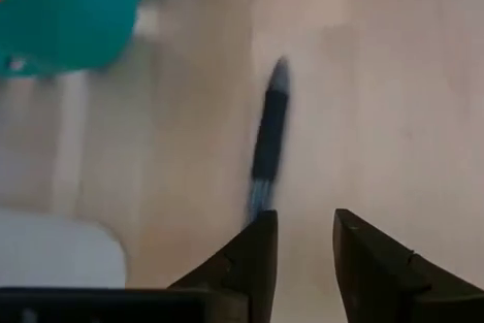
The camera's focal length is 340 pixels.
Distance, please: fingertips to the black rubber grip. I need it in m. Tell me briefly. Something like 0.06 m.
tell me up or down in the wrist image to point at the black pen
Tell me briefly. Direction: up.
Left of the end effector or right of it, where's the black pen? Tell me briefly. My answer: left.
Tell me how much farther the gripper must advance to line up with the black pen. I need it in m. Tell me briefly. Roughly 0.06 m ahead of the tips.
